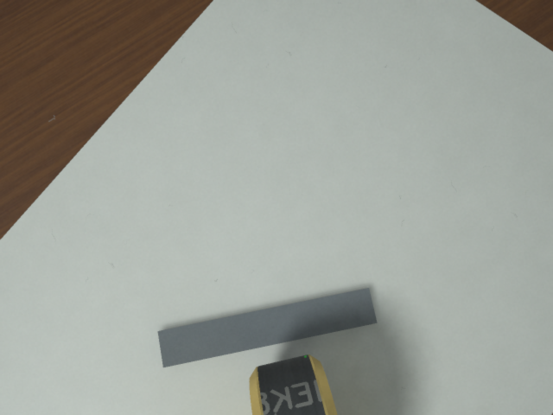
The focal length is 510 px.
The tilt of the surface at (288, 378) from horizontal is 61°.
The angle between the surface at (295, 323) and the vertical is 90°.
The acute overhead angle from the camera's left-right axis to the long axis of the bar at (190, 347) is 11°.
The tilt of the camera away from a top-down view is 11°.
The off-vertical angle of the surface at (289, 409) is 51°.
